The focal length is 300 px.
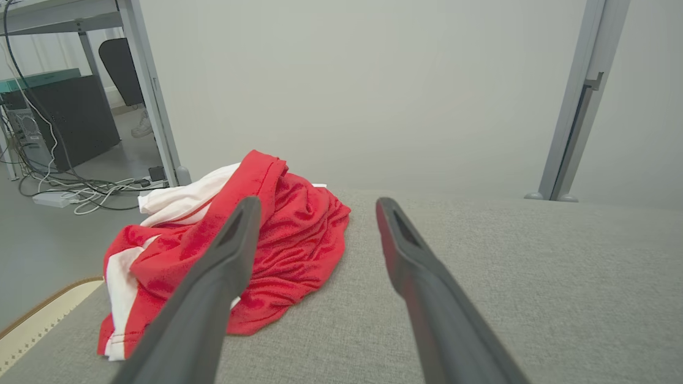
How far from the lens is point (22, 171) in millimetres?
1425

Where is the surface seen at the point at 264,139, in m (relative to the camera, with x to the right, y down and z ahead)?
(-0.208, -0.141, 0.794)

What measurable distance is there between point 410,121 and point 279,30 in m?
0.363

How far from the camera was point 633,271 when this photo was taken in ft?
0.925

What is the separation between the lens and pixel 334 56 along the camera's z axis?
0.661 metres

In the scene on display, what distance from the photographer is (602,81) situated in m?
0.574

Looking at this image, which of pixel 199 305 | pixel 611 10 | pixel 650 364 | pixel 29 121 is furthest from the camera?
pixel 29 121

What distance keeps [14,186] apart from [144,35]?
1.364 metres

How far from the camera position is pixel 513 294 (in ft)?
0.866

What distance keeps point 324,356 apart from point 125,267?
0.642 feet

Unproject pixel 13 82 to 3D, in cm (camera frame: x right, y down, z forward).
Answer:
(-143.6, -47.9, 116.2)

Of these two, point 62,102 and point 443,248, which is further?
point 62,102

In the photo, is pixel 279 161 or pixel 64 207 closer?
pixel 279 161

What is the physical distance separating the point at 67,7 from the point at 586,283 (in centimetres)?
140.9

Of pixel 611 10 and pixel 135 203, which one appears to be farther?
pixel 135 203

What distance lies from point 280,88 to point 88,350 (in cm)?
62.3

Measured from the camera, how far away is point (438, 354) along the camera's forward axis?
0.062 metres

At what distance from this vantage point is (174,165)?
90.6 cm

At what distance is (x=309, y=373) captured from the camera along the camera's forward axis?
211mm

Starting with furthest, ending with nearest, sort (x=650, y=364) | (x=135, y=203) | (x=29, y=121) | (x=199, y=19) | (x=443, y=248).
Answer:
(x=29, y=121)
(x=135, y=203)
(x=199, y=19)
(x=443, y=248)
(x=650, y=364)

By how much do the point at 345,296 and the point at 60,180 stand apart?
1760 mm

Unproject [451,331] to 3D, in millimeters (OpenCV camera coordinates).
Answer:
(23, 29, 64)

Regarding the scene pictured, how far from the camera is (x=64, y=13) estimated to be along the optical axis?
878 millimetres
